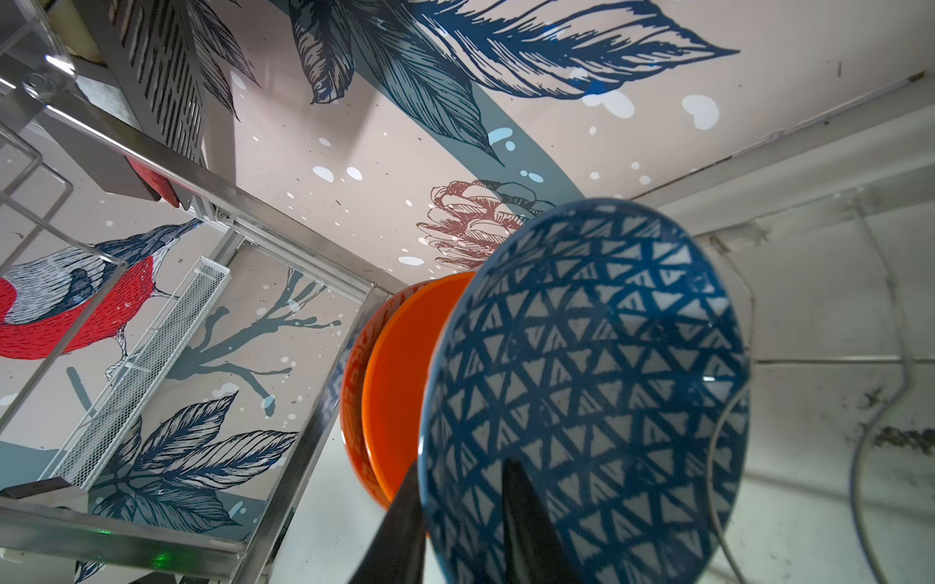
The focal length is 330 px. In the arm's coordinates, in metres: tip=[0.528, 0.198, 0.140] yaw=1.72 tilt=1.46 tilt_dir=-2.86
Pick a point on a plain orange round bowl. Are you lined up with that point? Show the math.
Plain orange round bowl: at (397, 368)
Where the gripper would land if lowered straight down: (555, 514)
Error right in the picture ≈ -0.034 m
Error up in the picture ≈ 0.054 m
Picture right, in the arm's axes = (cos(yaw), sin(yaw)) = (cos(1.72), sin(1.72)) = (-0.149, 0.989)
Picture up, in the arm's axes = (-sin(yaw), cos(yaw)) = (-0.989, -0.149)
Move = error right × picture right + error up × picture up = -0.034 × (-0.149, 0.989) + 0.054 × (-0.989, -0.149) = (-0.048, -0.042) m
New position = tip + move = (0.528, 0.198) + (-0.048, -0.042) = (0.480, 0.156) m
Distance to move = √((-0.048)² + (-0.042)²) = 0.064 m
Lined up (within 0.02 m)? 0.064 ≥ 0.02, so no
